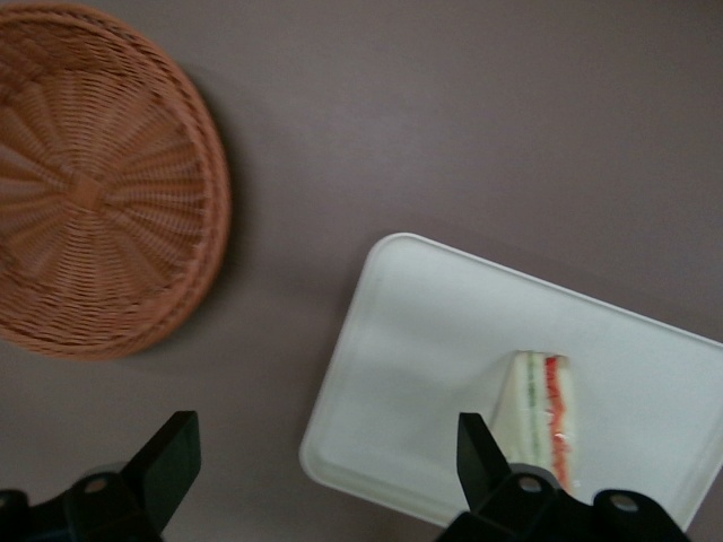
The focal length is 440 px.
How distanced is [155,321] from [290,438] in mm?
177

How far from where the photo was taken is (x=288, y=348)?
1.397 ft

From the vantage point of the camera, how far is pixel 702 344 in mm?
398

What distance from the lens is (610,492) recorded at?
0.326 ft

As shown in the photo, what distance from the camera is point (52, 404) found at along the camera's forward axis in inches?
17.86

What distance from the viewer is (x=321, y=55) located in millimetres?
380

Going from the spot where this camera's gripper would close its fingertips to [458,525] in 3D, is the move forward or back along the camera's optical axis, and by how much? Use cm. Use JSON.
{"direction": "back", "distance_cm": 8.0}

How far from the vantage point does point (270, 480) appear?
0.452m

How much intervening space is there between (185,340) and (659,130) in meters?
0.471

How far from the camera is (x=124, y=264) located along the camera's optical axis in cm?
40.9

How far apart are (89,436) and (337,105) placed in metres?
0.420

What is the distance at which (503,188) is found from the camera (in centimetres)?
38.8

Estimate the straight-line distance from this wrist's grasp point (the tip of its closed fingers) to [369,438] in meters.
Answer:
0.292

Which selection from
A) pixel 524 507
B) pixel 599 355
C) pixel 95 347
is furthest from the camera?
pixel 599 355

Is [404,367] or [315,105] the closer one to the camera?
[315,105]

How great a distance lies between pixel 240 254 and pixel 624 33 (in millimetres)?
382

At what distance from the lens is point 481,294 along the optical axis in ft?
1.324

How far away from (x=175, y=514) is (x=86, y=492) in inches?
17.40

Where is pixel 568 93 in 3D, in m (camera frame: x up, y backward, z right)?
(0.157, -0.371, 0.174)

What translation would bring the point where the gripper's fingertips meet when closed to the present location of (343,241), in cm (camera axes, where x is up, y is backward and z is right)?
(8.5, -24.1, -0.7)

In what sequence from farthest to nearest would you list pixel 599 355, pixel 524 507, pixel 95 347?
pixel 599 355
pixel 95 347
pixel 524 507

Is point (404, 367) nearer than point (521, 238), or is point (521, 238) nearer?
point (521, 238)

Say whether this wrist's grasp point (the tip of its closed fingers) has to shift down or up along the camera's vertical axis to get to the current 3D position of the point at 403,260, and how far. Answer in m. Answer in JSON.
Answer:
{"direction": "up", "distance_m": 0.068}

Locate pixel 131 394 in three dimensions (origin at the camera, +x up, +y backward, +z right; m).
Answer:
(-0.121, -0.445, -0.238)

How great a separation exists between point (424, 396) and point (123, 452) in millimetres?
320

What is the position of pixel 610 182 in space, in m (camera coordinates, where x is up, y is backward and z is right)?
(0.083, -0.381, 0.215)
